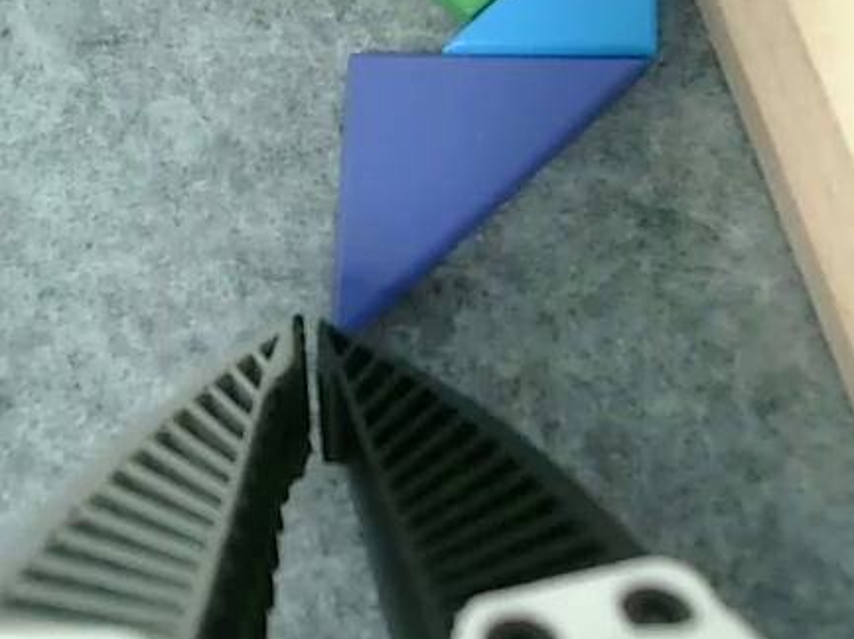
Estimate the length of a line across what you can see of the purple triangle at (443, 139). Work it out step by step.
Real size ≈ 3.3 cm
Edge pixels: (365, 53), (500, 202)
Size in pixels = √((500 - 365)² + (202 - 53)²) = 201 px
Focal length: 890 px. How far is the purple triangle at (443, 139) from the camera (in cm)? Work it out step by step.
Distance = focal length × real size / size in pixels = 890 × 3.3 / 201 = 14.6 cm
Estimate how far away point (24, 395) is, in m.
0.148
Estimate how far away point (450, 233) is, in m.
0.136
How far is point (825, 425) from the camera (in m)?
0.132
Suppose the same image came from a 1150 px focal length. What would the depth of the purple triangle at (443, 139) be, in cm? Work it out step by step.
Distance = focal length × real size / size in pixels = 1150 × 3.3 / 201 = 18.9 cm
